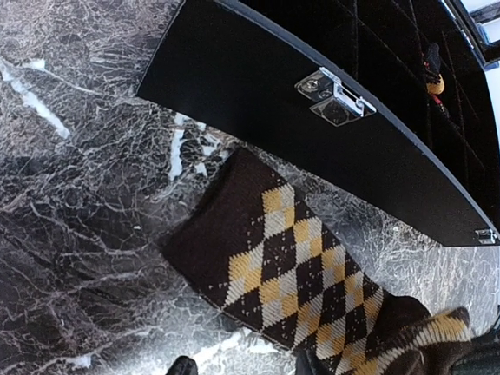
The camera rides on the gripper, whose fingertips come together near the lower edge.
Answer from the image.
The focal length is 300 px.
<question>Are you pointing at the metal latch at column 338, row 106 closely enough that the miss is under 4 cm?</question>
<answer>No.</answer>
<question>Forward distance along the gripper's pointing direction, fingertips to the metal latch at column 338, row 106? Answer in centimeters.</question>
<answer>4.1</answer>
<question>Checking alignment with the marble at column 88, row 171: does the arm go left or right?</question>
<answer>left</answer>
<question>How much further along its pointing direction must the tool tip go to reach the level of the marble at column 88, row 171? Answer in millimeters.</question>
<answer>54</answer>
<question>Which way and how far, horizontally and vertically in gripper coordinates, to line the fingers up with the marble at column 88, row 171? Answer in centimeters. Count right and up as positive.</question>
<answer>(-7.0, 5.3)</answer>
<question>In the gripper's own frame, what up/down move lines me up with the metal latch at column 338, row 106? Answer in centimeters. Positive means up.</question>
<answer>8.1</answer>
